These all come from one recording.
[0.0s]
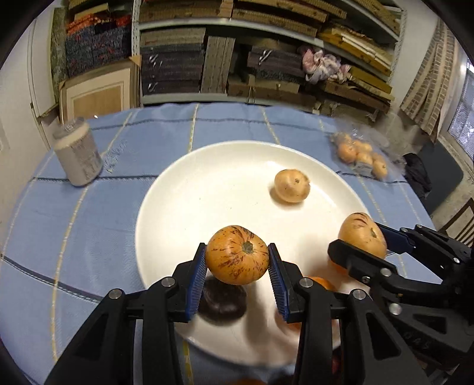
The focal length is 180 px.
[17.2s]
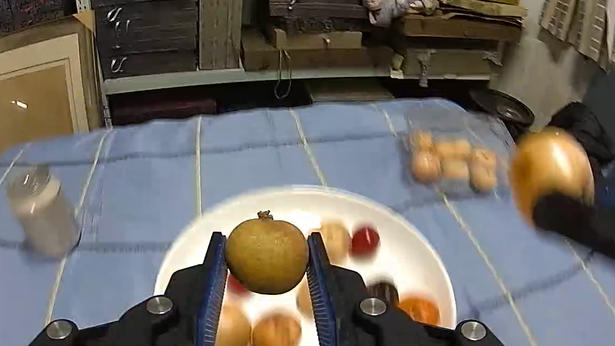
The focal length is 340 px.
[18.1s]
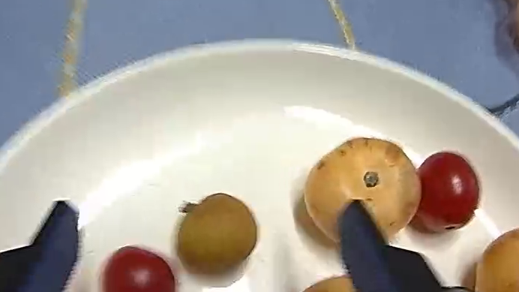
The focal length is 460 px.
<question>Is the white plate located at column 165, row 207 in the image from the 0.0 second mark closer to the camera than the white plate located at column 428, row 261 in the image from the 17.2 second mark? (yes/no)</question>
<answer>Yes</answer>
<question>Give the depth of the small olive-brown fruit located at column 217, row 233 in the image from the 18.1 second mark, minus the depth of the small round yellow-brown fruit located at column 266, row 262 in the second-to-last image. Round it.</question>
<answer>5cm</answer>
